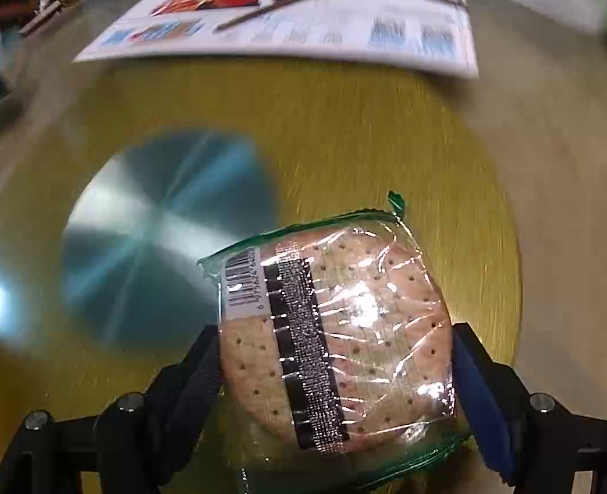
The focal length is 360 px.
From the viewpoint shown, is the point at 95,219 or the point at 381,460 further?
the point at 95,219

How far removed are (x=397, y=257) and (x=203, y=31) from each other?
20.9 centimetres

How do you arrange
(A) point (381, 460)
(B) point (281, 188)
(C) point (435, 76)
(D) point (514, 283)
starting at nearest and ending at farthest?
(A) point (381, 460)
(D) point (514, 283)
(B) point (281, 188)
(C) point (435, 76)

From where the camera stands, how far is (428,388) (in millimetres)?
94

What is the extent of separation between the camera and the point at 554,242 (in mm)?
143

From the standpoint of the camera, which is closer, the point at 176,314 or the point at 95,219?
the point at 176,314

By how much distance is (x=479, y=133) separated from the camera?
0.573 feet

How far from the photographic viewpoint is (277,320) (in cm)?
10.4

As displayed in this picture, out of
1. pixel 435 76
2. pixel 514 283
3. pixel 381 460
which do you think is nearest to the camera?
pixel 381 460

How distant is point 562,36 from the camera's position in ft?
0.701

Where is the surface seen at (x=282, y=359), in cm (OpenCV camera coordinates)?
(-0.6, 3.2, 9.9)

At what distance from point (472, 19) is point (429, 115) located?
0.158 meters

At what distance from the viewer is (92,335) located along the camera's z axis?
5.12 inches

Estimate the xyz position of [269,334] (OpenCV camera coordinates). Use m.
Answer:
(-0.010, 0.025, 0.103)

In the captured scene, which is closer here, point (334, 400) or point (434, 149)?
point (334, 400)

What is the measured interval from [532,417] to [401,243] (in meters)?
0.066

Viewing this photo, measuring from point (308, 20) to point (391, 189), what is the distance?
14.3 cm

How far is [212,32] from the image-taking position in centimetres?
20.8

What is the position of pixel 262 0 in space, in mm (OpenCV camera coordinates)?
(-36, -186, 225)

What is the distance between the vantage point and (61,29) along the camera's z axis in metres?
0.338

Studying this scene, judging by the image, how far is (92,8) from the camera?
344 mm

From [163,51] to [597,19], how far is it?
349mm
